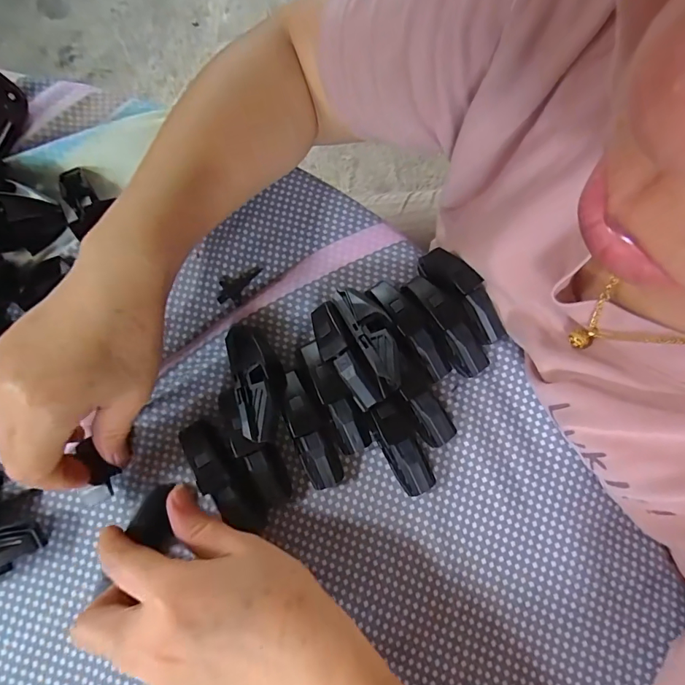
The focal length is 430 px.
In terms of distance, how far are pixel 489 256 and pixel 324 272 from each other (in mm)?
105

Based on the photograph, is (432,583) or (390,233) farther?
(390,233)

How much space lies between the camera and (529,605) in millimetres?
241

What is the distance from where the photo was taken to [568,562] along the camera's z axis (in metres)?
0.246

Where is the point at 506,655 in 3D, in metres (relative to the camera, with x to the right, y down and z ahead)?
(0.092, 0.176, 0.235)

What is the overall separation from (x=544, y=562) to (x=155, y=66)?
1.601 meters

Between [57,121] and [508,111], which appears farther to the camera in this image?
[57,121]

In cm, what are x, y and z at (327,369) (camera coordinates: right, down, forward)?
(-0.9, 1.6, 25.5)

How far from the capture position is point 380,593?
24.2 cm

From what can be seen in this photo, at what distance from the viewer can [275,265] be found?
0.969 feet

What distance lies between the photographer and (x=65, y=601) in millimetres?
239

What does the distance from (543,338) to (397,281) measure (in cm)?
9.9

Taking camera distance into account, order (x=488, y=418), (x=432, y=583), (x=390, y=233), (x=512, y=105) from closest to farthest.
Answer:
(x=512, y=105), (x=432, y=583), (x=488, y=418), (x=390, y=233)

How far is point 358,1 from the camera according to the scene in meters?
0.254

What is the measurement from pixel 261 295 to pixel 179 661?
0.639 ft

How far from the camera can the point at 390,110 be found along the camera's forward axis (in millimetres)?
269

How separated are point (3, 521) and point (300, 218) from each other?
25.5cm

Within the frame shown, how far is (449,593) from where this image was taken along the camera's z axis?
24.1 cm

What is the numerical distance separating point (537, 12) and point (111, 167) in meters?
0.276

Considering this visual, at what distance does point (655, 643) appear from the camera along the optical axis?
235 mm

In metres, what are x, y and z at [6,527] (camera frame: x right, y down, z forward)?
(-0.184, 0.102, 0.235)

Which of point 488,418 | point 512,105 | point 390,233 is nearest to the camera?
point 512,105
